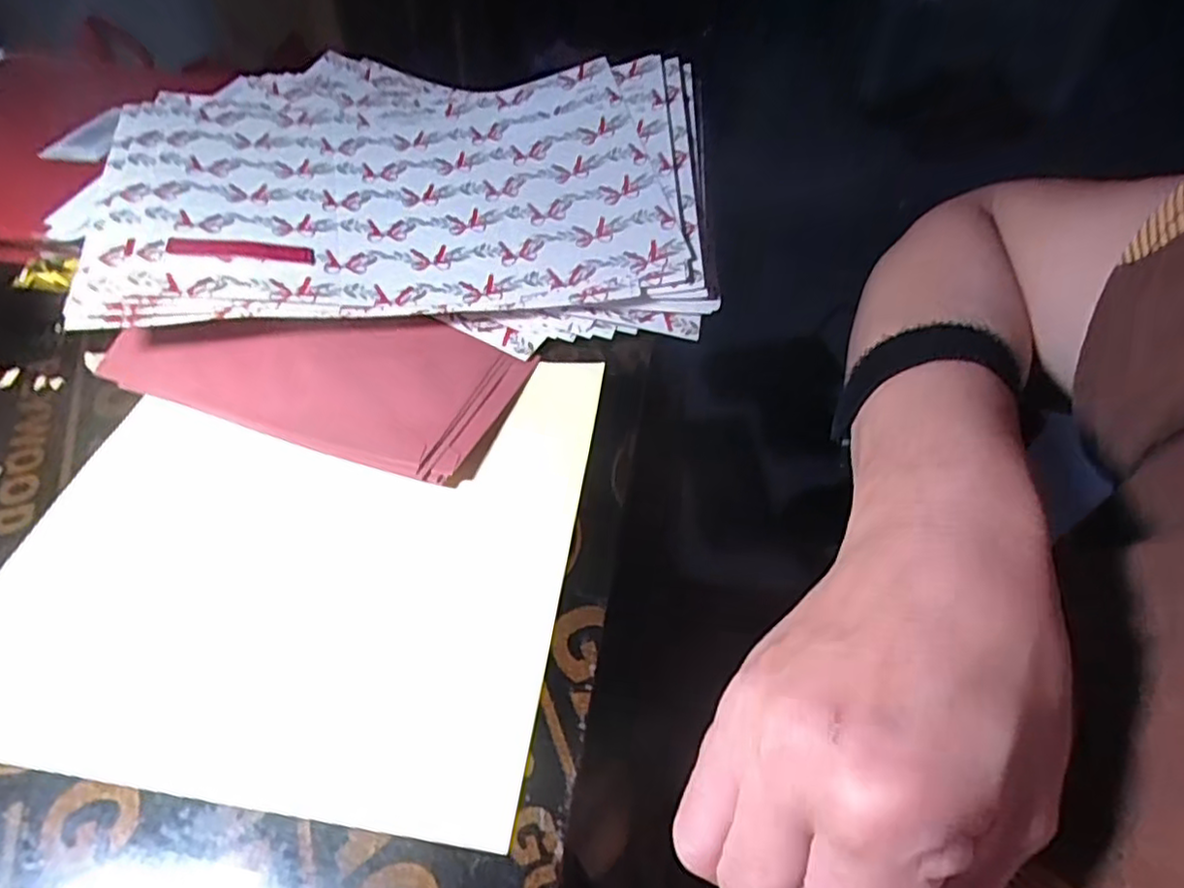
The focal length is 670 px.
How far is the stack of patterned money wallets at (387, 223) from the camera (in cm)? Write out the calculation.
Edge pixels: (57, 223), (701, 232)
True span ≈ 37.3 cm
Apparent span = √((701 − 57)² + (232 − 223)²) = 644 px
Distance from the camera = focal length × true span ÷ apparent span = 670 × 37.3 ÷ 644 = 38.8 cm
